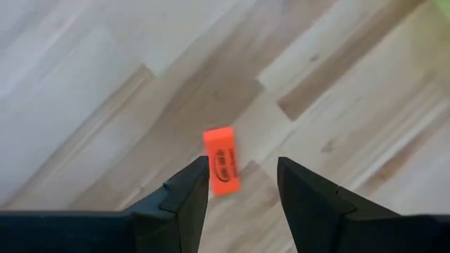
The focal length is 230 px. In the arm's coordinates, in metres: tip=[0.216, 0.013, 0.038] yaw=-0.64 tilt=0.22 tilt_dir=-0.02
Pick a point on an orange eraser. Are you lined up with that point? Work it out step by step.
Orange eraser: at (219, 137)
Where the gripper would land: (226, 138)
Offset right in the picture ≈ -0.005 m
Offset up in the picture ≈ 0.000 m
Picture right, in the arm's axes = (cos(yaw), sin(yaw)) = (cos(-0.64), sin(-0.64)) = (0.802, -0.597)
Picture up, in the arm's axes = (-sin(yaw), cos(yaw)) = (0.597, 0.802)
Move = offset right × picture right + offset up × picture up = -0.005 × (0.802, -0.597) + 0.000 × (0.597, 0.802) = (-0.004, 0.003) m
Goal = tip + move = (0.216, 0.013) + (-0.004, 0.003) = (0.212, 0.016) m
Length of the move = √((-0.004)² + 0.003²) = 0.005 m
Lined up (within 0.02 m)? 0.005 < 0.02, so yes
